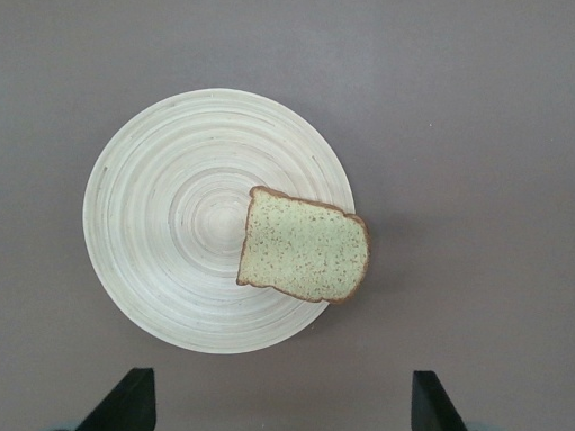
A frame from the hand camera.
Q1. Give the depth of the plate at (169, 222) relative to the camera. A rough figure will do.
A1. 20 inches

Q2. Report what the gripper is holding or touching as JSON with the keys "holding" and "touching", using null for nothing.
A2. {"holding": null, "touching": null}

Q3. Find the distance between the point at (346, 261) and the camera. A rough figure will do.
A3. 18 inches

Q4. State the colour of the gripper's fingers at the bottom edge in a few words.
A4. Black

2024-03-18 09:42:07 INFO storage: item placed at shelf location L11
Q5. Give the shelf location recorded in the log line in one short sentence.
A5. The shelf location recorded is L11.

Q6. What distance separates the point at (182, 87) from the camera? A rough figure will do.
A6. 20 inches

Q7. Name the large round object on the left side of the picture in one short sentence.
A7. It is a round plate with a pattern of concentric rings.

